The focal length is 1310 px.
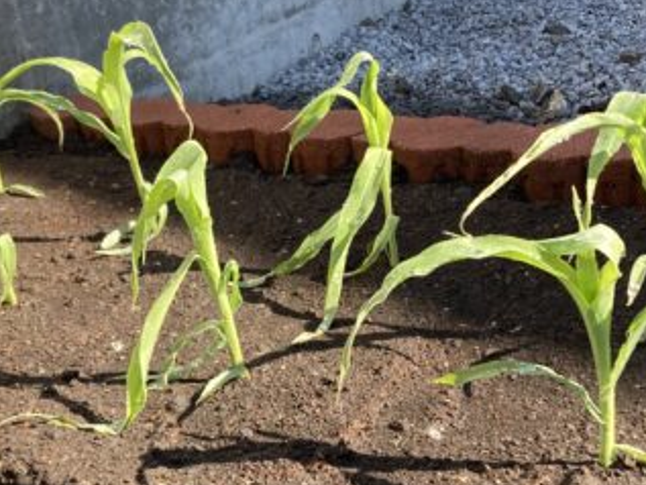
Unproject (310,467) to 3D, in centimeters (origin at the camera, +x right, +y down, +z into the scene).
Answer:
(-1, 27, 153)

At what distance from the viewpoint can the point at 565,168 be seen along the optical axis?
2.08m

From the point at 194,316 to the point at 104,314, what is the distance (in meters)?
0.13

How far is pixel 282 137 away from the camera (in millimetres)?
2365

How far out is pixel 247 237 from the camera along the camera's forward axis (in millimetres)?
2140

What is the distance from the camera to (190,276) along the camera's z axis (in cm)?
202

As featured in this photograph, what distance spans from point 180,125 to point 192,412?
37.8 inches

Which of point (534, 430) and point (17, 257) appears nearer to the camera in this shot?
point (534, 430)

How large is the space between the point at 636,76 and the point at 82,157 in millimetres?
1337

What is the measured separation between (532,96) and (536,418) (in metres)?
1.57

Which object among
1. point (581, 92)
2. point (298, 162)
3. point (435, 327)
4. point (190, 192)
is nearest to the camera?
point (190, 192)

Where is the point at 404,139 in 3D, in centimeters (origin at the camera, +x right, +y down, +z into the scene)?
(14, -17, 225)

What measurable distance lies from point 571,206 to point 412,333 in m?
0.42

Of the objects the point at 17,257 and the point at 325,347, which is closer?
the point at 325,347

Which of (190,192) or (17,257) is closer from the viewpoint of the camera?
(190,192)

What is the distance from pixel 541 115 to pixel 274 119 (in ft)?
2.48

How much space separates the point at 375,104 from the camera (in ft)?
6.01

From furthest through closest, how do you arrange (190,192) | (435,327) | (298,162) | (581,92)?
(581,92)
(298,162)
(435,327)
(190,192)

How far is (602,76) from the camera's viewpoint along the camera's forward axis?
3.12 meters

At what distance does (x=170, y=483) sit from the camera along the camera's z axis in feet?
4.94

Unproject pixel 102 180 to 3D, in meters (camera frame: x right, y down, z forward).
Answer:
(-0.41, -0.11, 2.42)

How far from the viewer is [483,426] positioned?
1588mm

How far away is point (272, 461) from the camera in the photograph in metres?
1.55
